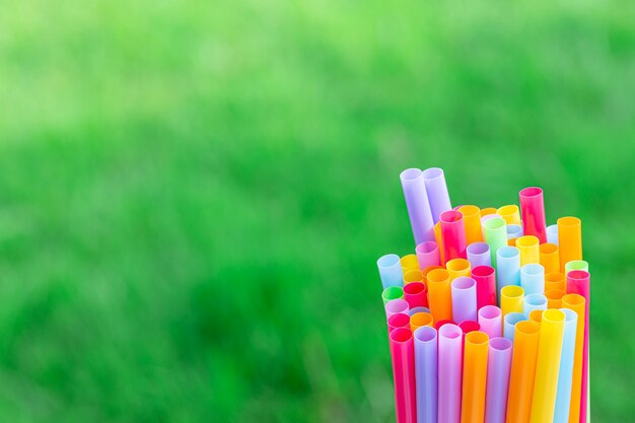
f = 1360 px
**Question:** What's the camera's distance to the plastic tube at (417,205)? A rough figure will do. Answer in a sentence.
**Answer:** Relative to the camera, the plastic tube at (417,205) sits at a depth of 414 mm.

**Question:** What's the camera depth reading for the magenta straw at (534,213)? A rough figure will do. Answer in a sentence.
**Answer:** Judging by eye, the magenta straw at (534,213) is 415 mm from the camera.

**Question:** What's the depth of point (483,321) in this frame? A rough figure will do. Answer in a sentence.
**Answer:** The distance between the lens and point (483,321) is 383 mm.

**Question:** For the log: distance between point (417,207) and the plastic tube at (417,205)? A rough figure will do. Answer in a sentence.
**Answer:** Between point (417,207) and the plastic tube at (417,205), the distance is 1 mm.

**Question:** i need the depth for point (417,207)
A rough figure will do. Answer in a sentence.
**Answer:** Judging by eye, point (417,207) is 414 mm from the camera.

